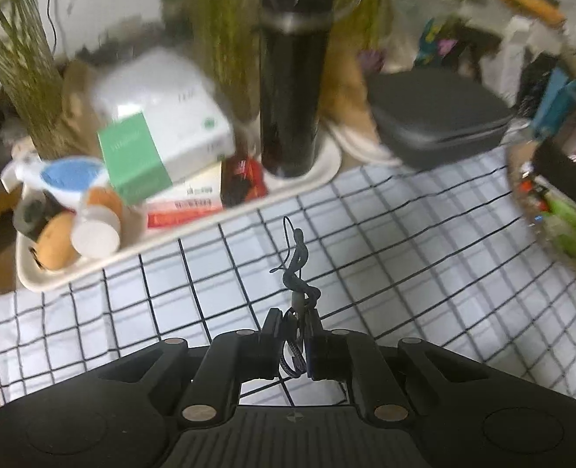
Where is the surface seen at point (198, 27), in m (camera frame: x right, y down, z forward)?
(-0.109, -0.249, 0.322)

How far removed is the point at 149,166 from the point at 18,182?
266mm

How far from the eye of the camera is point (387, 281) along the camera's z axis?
309 millimetres

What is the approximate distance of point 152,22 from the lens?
62.3 centimetres

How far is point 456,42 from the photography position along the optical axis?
1.347ft

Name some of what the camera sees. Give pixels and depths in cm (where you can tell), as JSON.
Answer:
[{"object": "tray", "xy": [79, 275], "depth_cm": 29.1}, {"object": "checked cloth", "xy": [406, 222], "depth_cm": 34.4}, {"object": "thin dark cord", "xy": [297, 257]}]

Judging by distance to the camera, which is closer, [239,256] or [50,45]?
[239,256]

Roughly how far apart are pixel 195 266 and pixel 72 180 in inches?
7.48

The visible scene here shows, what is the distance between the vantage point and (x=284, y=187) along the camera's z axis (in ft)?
1.190

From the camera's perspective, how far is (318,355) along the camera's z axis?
97mm

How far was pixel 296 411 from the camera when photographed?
0.201ft

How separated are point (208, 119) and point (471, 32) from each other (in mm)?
431

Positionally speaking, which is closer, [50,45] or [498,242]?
[498,242]

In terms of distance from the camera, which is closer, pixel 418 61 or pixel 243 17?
pixel 243 17

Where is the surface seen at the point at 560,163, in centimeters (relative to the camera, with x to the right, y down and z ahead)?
(40.4, -10.9, 34.5)

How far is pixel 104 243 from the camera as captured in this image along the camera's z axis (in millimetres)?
288

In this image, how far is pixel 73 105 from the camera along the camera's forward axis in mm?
311

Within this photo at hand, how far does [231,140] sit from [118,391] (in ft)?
0.927
